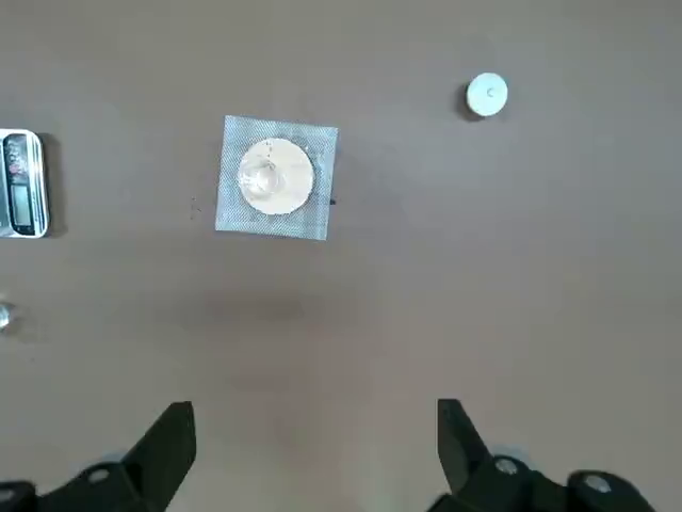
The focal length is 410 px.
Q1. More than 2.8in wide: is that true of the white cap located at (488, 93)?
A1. no

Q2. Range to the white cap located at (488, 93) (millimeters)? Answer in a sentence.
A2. The depth of the white cap located at (488, 93) is 522mm.

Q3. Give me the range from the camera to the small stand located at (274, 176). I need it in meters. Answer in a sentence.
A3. The distance between the lens and the small stand located at (274, 176) is 0.454m.

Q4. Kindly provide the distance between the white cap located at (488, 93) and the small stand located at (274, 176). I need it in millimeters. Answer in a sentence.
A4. The estimated distance from the small stand located at (274, 176) to the white cap located at (488, 93) is 295mm.

